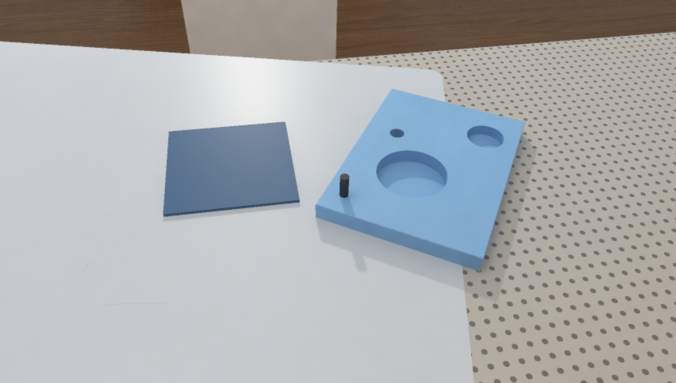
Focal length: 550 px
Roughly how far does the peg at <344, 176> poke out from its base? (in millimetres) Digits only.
18
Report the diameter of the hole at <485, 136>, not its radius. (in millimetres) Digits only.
30
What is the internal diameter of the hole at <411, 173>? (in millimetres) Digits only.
54
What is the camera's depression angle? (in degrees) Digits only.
43
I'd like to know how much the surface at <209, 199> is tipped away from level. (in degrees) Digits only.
0
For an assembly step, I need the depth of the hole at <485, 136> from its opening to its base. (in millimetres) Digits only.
9
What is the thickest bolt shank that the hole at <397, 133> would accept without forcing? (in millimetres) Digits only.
12
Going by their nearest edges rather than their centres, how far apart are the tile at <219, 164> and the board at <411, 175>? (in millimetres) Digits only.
17
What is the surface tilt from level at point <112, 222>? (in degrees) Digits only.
0
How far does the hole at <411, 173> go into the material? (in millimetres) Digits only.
11
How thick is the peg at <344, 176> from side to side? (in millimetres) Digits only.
7
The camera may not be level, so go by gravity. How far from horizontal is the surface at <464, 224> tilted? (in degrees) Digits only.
0
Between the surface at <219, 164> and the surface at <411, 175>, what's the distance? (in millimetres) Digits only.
151
